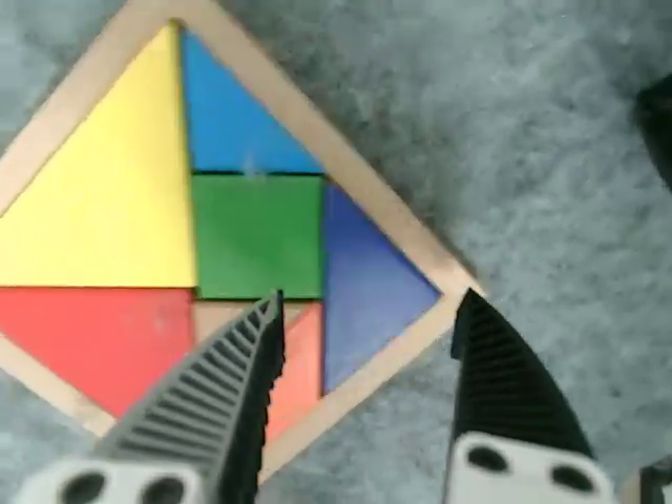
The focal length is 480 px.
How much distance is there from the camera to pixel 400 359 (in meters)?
0.14

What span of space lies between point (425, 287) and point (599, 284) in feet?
0.17

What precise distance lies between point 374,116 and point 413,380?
8.4 cm

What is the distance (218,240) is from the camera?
0.421 ft

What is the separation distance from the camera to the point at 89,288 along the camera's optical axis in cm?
13.3

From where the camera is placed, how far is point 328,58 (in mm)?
120

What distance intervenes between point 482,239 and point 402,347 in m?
0.04

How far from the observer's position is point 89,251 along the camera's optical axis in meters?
0.13

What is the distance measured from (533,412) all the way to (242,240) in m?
0.08

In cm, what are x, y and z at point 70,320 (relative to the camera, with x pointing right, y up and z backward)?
(-7.2, -2.1, -13.5)

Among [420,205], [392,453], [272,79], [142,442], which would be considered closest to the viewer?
[142,442]

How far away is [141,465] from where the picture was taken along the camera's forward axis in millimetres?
72

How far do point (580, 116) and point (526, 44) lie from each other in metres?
0.02

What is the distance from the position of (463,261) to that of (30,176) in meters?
0.12

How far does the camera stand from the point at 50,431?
6.28 inches

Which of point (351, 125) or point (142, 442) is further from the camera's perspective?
point (351, 125)

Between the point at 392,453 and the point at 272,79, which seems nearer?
the point at 272,79

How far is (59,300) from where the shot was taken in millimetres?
133

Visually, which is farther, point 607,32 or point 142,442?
point 607,32

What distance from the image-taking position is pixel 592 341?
0.492 ft

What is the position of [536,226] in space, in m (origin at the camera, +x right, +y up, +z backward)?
(0.060, 0.006, -0.136)

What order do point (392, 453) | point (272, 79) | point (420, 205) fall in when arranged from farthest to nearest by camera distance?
point (392, 453) > point (420, 205) > point (272, 79)

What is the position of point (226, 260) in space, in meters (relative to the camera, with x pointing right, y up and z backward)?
(-0.027, -0.004, -0.130)
